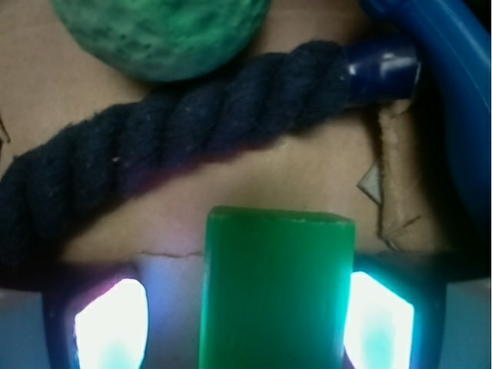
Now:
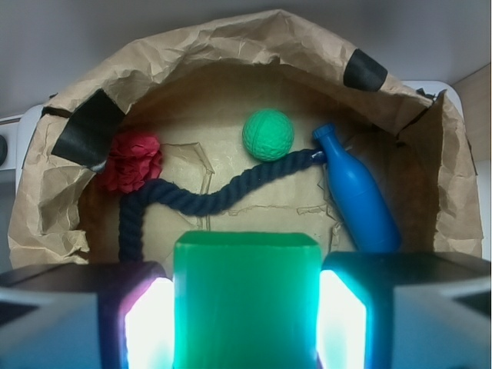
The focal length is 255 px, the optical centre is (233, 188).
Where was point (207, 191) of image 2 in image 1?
out of view
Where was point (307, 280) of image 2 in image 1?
moved
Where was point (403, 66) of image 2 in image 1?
out of view
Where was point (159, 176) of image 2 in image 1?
out of view
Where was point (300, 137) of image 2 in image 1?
[299, 12]
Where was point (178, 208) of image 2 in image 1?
out of view
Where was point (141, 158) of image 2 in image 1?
out of view
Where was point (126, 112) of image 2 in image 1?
out of view
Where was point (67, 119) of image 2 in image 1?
out of view
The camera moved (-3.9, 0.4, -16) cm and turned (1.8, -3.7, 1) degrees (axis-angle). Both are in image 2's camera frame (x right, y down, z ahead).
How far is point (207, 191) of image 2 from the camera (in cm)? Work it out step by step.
Match in image 1: out of view, so can't triangulate
Estimated depth ≈ 21.7 cm
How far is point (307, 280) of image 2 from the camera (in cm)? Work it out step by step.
Match in image 1: it moved, so can't triangulate
Estimated depth ≈ 6.8 cm
